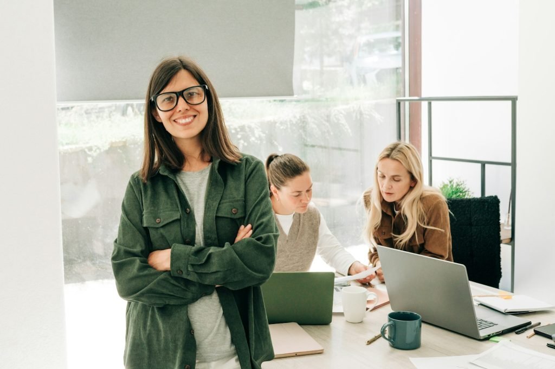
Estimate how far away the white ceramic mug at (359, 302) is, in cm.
185.9
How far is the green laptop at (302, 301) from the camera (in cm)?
181.7
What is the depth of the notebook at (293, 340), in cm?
170.4
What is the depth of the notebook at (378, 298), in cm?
207.6
